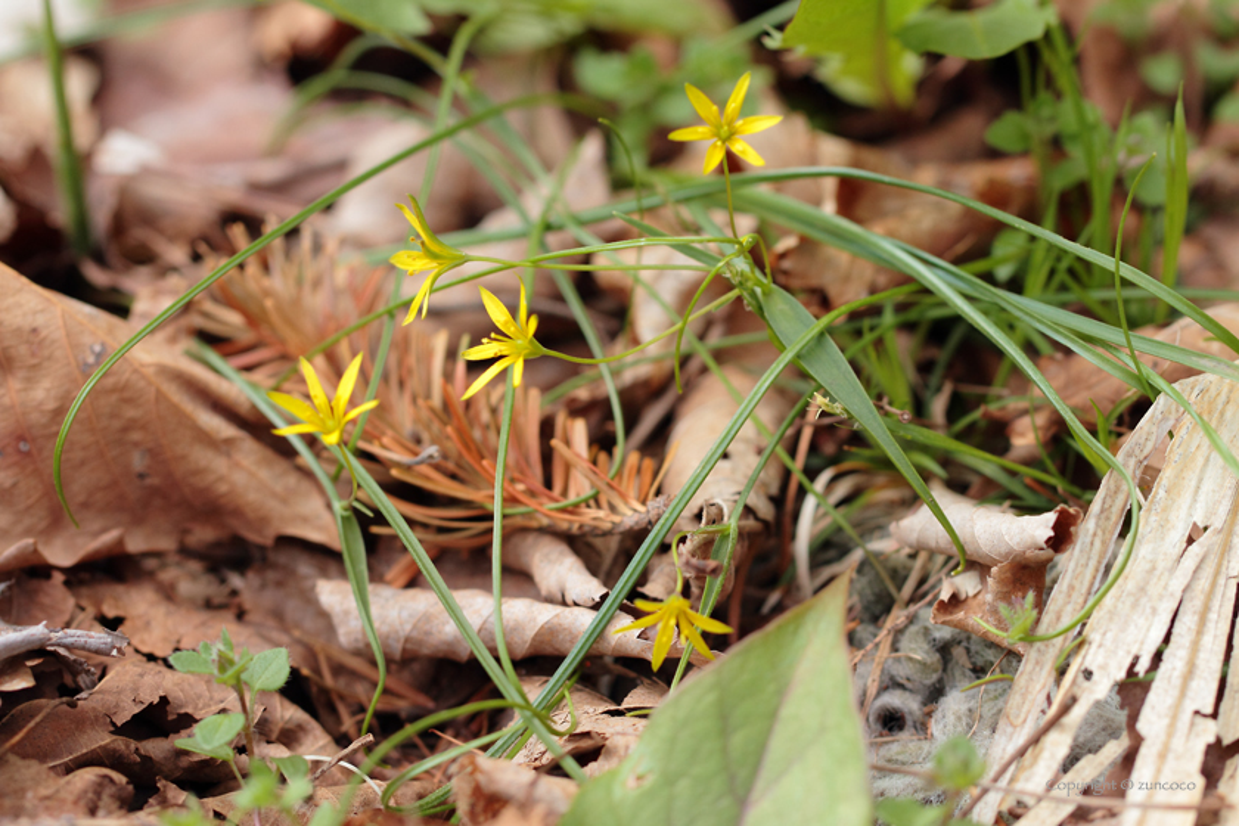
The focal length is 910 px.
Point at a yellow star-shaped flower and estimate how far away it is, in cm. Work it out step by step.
Pixel: (425, 257)
Endpoints: (415, 198), (425, 316)
Apparent size = √((425 − 415)² + (316 − 198)²) = 118 px
Actual size ≈ 2.0 cm
Depth = focal length × actual size / apparent size = 910 × 2.0 / 118 = 15.4 cm
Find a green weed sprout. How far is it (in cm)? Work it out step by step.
Pixel: (238, 682)
Endpoints: (220, 758), (227, 630)
Apparent size = √((227 − 220)² + (758 − 630)²) = 128 px
Actual size ≈ 2.1 cm
Depth = focal length × actual size / apparent size = 910 × 2.1 / 128 = 14.9 cm
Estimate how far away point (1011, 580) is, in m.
0.163
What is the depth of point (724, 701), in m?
0.133
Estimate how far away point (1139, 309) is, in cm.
21.0
